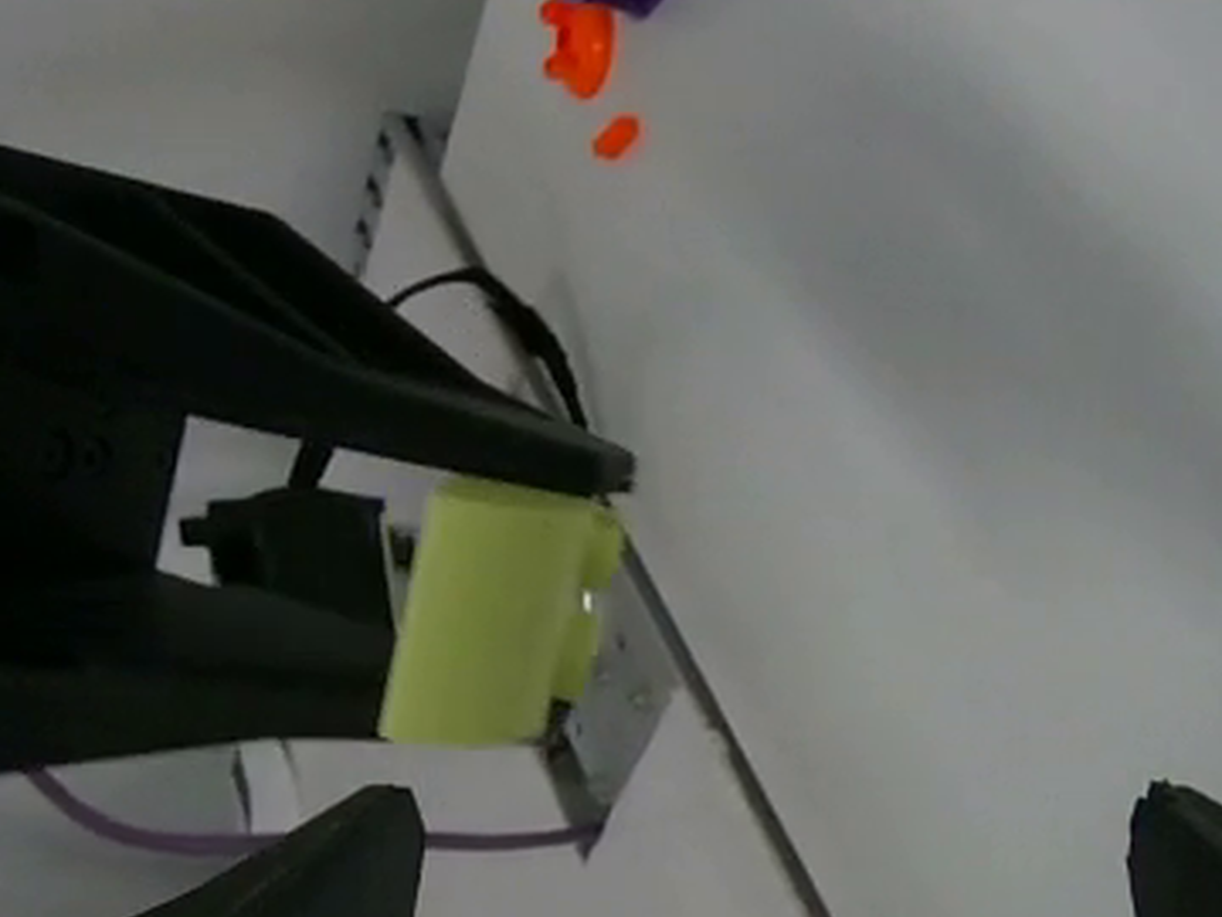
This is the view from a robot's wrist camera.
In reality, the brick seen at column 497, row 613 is 2.6 centimeters wide.
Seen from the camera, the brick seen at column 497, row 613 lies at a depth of 16.7 centimeters.
